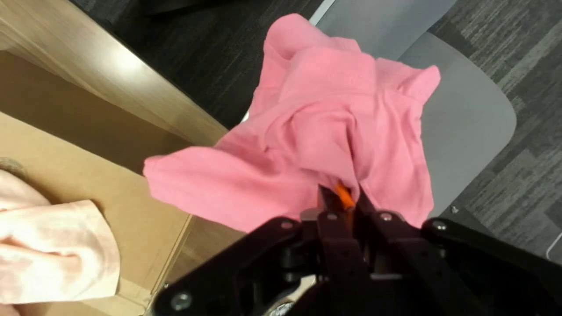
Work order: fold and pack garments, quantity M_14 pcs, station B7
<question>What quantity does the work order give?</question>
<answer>M_14 pcs</answer>
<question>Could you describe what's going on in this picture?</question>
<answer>A black gripper is holding up a crumpled pink piece of fabric, seen from above. To the left is an open cardboard box with a pale peach cloth inside, beside a wooden surface. Behind the fabric there is a smooth grey seat-like surface and a dark grey patterned floor.</answer>
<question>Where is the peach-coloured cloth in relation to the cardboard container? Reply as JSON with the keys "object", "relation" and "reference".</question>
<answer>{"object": "peach-coloured cloth", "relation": "in", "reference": "cardboard box"}</answer>
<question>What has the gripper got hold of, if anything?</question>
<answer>A piece of pink fabric</answer>
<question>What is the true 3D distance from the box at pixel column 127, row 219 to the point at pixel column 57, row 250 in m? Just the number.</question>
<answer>0.087</answer>
